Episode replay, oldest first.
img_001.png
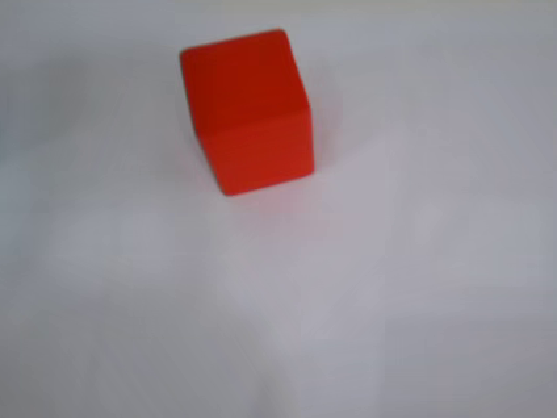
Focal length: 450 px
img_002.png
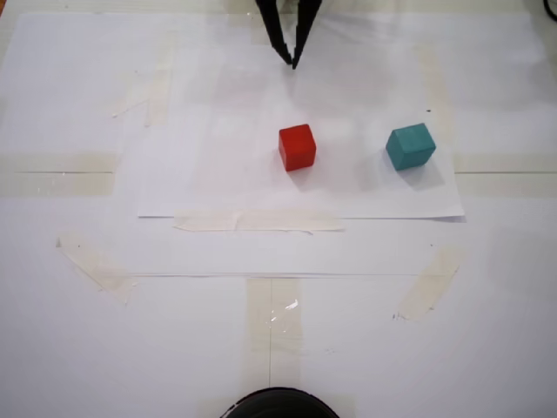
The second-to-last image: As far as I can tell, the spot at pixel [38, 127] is 17.3 cm from the camera.
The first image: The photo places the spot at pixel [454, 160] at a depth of 16.2 cm.
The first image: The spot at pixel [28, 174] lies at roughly 16.6 cm from the camera.
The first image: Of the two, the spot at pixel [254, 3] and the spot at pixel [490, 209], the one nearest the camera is the spot at pixel [490, 209].
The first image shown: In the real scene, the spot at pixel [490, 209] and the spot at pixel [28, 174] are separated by 16.2 cm, point to point.
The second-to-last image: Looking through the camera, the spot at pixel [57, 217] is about 15.8 cm away.
